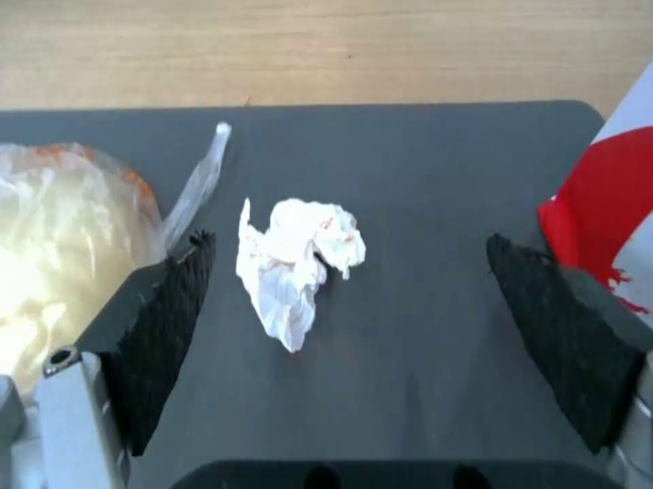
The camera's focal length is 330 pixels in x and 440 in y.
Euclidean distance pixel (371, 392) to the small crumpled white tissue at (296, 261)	2.3 inches
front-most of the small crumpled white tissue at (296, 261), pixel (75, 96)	the small crumpled white tissue at (296, 261)
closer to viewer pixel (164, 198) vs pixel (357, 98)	pixel (164, 198)
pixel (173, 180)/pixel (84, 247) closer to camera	pixel (84, 247)
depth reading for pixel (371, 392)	6.1 inches
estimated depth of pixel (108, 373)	2.7 inches
